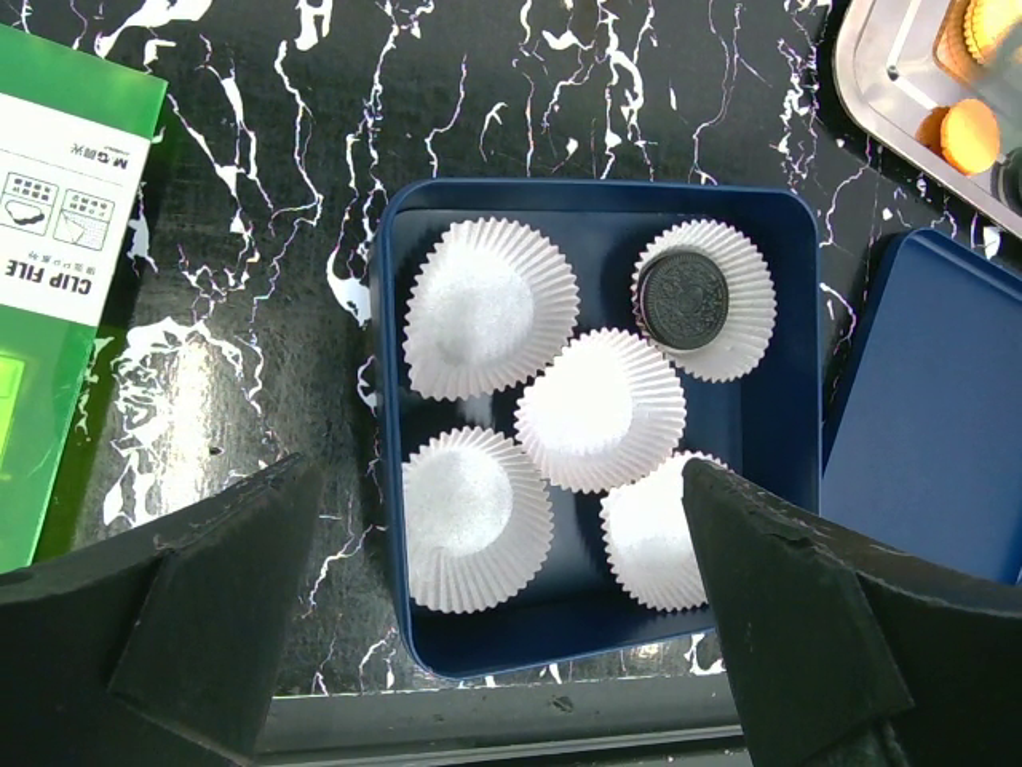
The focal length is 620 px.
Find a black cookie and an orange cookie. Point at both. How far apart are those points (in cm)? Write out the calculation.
Black cookie: pixel (682, 288), depth ≈ 29.4 cm
Orange cookie: pixel (970, 135), depth ≈ 34.4 cm
Gap across the image ≈ 19.9 cm
Depth gap = 34.4 - 29.4 = 5.0 cm
Distance = √(gap across the image² + depth gap²) = √(19.9² + 5.0²) = 20.5 cm
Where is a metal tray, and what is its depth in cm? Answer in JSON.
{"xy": [891, 80], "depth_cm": 33.8}
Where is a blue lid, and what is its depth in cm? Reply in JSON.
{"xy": [923, 430], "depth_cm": 35.9}
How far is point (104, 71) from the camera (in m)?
0.220
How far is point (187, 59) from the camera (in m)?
0.243
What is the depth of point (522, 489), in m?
0.279
